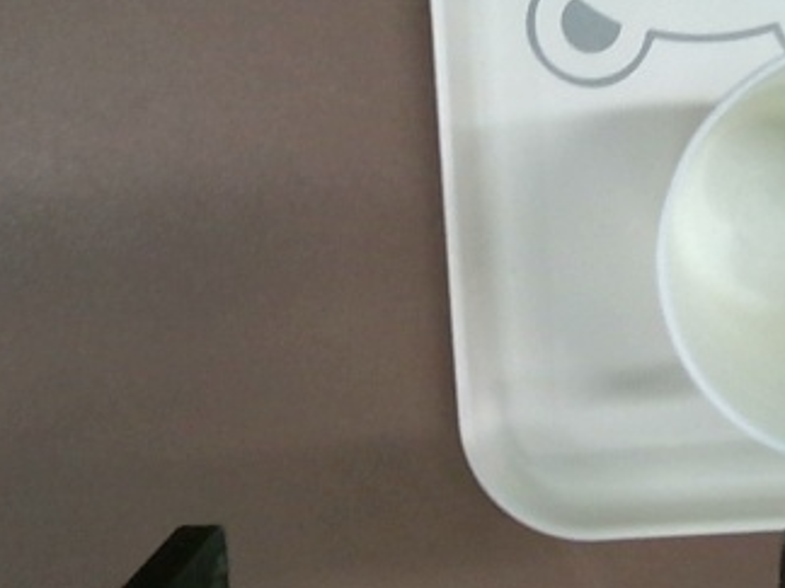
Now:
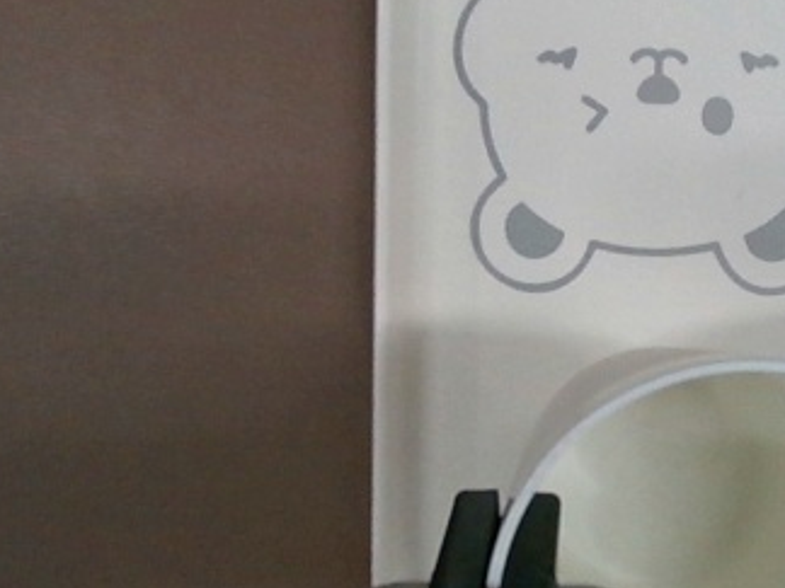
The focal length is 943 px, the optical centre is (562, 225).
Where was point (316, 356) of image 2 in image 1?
[383, 170]
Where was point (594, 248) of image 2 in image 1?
[653, 37]
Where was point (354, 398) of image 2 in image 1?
[424, 208]
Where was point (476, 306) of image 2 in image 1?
[538, 105]
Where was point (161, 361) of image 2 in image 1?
[231, 186]
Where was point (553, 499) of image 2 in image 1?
moved
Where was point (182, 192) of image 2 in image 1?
[238, 14]
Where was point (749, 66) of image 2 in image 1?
out of view
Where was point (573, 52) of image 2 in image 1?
out of view
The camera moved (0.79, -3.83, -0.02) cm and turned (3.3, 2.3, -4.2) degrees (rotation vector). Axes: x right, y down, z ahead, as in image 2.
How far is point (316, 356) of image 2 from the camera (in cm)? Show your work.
In image 1: (383, 170)
Lens distortion: small
Corrected for the turn = (383, 170) rotated by (-3.3, -2.3, 4.2) degrees = (346, 210)
Disparity in y = 210 - 356 = -146 px
Pixels from centre = 210 - 225 = -15 px
Depth = (focal length * move down - pixels from centre * move ahead) / disparity = (943 * (-3.83) - (-15) * (-0.02)) / (-146) = (-3611.69 - 0.3) / (-146) = -3611.99 / (-146) = 24.7 cm
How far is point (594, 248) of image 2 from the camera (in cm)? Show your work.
In image 1: (653, 37)
Lens distortion: small
Corrected for the turn = (653, 37) rotated by (-3.3, -2.3, 4.2) degrees = (626, 99)
Disparity in y = 99 - 248 = -149 px
Pixels from centre = 99 - 225 = -126 px
Depth = (focal length * move down - pixels from centre * move ahead) / disparity = (943 * (-3.83) - (-126) * (-0.02)) / (-149) = (-3611.69 - 2.52) / (-149) = -3614.21 / (-149) = 24.3 cm
